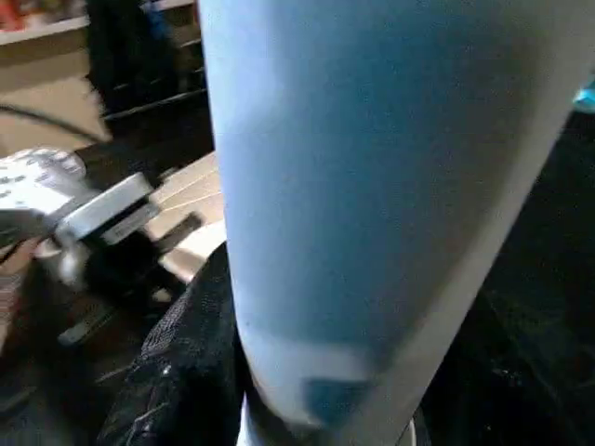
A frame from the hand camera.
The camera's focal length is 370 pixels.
[request] Is it the pale leg near x=371, y=187 or point x=221, y=401 that's farther from the camera?
[reply] point x=221, y=401
[request] Please determine whether point x=268, y=149 is closer to the camera than point x=372, y=391. Write 1 for yes and 0 for no.
[reply] 1
[request] Who's closer to the camera, point x=52, y=308 or point x=464, y=390?
[reply] point x=464, y=390
[request] Depth estimate for point x=222, y=289, please. I need it in inches.
[reply] 3.0 inches
[request] Along the viewing direction, how far away is point x=243, y=285 in inches?
[reply] 2.5 inches
